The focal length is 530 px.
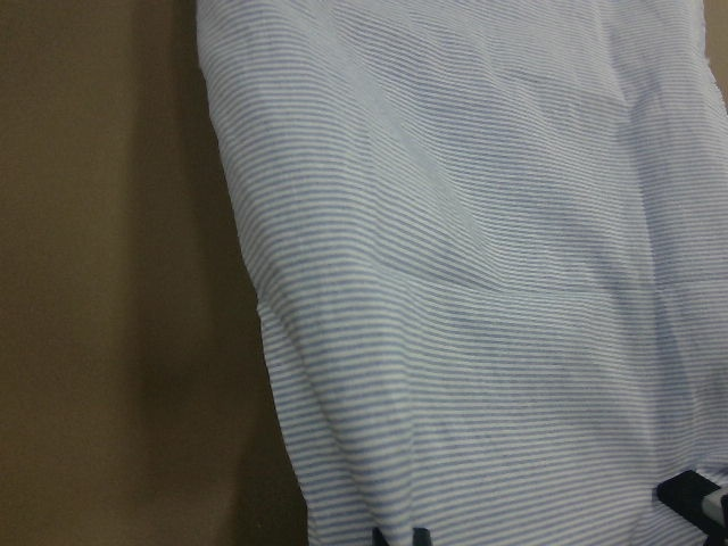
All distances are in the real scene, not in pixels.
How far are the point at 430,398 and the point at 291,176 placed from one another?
0.095m

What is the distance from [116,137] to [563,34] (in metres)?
0.256

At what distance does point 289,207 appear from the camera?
0.158 metres

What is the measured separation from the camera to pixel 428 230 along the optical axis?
0.198 meters

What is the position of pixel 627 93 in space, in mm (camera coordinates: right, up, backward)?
(156, 108, -314)

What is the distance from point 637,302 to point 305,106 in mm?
202

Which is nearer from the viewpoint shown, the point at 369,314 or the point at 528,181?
the point at 369,314

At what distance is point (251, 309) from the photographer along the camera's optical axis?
0.196 metres

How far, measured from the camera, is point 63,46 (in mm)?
190

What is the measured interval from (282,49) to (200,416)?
0.126 m

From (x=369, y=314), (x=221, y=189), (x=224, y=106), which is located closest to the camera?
(x=369, y=314)

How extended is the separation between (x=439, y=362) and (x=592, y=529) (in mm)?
97

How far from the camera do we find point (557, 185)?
27.0cm

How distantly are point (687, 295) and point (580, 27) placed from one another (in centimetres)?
17.1

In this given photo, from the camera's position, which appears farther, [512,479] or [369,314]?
[512,479]

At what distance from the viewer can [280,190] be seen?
0.525 ft

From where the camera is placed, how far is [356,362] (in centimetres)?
14.8

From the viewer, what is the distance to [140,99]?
0.197 metres

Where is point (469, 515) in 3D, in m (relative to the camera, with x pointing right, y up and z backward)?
(0.037, -0.085, -0.188)

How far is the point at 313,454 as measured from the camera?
15.9cm

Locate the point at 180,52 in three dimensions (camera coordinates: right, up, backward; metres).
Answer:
(-0.073, 0.088, -0.208)

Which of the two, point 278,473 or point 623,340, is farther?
point 623,340

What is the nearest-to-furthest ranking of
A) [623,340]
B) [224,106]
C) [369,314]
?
1. [369,314]
2. [224,106]
3. [623,340]
